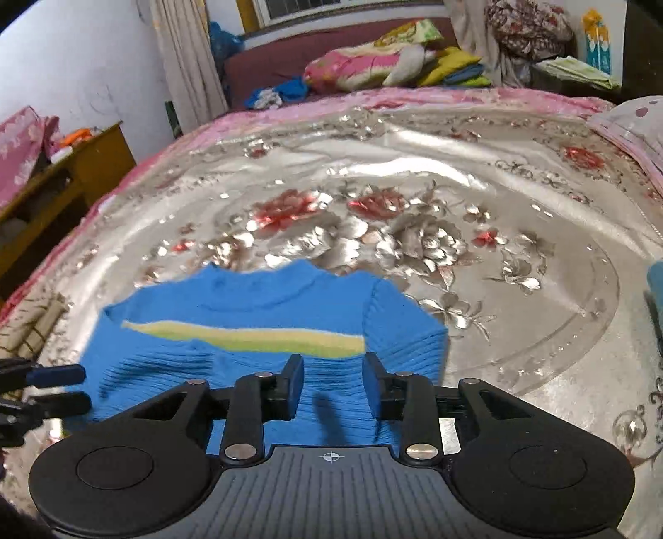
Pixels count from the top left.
* **the spot at [526, 172] camera range:** 390 mm
* **foreground pick, the spot at [330, 135] vs the spot at [264, 260]:** the spot at [264, 260]
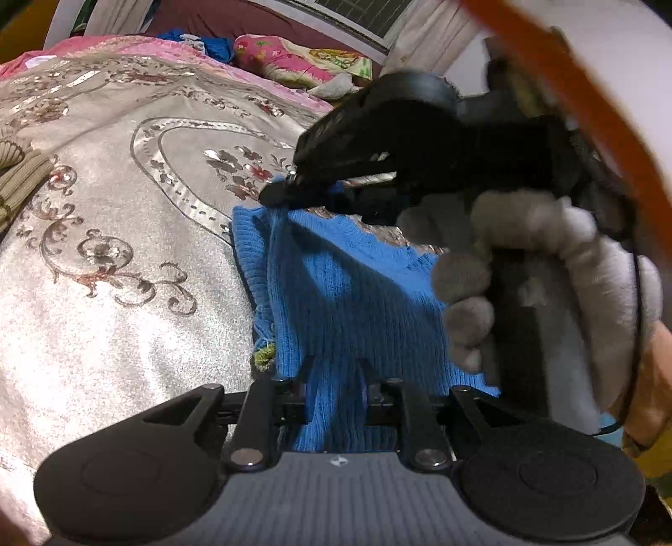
* **the spot at [115, 97] camera range:** 301 mm
* **foreground pick, the spot at [207, 37] vs the spot at [207, 284]:** the spot at [207, 284]
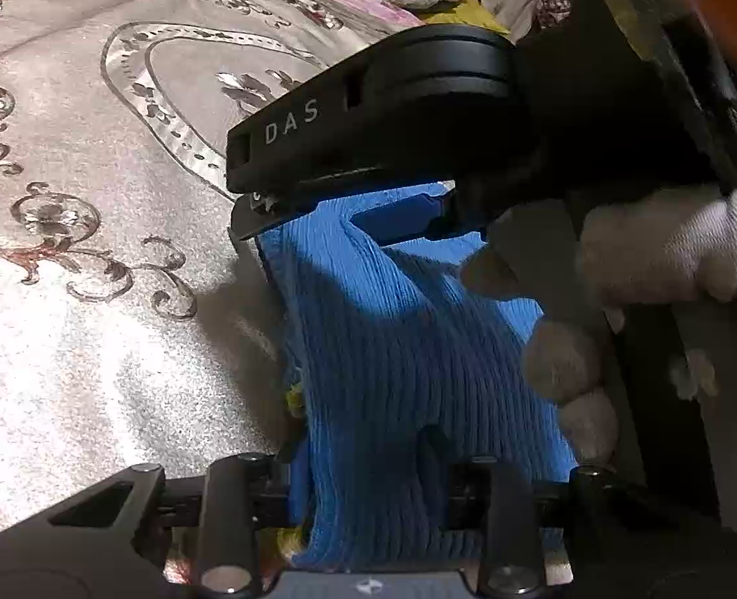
* **the spot at [76, 536] camera range:** 60 mm
* **foreground pick, the spot at [59, 265] vs the spot at [736, 354]:** the spot at [736, 354]
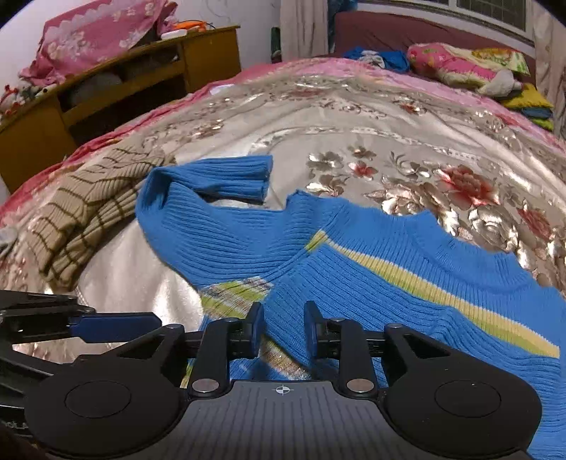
* **the spot at [86, 110] camera range:** 755 mm
* **foreground pick, the spot at [442, 205] vs the spot at [417, 306]:** the spot at [417, 306]
